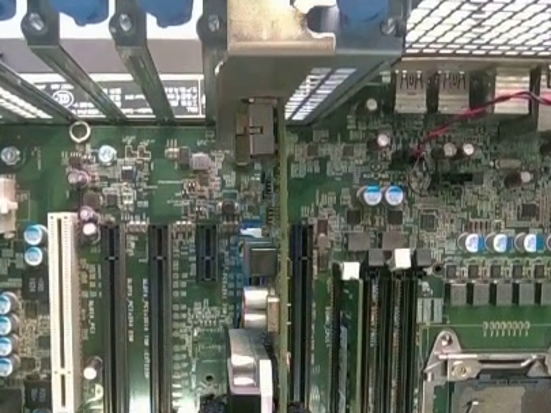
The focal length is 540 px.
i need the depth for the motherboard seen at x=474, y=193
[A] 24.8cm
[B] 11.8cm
[A] 24.8cm
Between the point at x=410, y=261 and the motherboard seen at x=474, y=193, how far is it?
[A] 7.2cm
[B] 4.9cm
[B] 4.9cm
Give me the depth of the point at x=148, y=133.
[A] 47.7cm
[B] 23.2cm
[B] 23.2cm
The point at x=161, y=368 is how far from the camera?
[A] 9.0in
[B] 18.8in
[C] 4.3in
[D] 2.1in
[A] 9.0in
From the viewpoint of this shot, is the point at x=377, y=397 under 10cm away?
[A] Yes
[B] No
[B] No
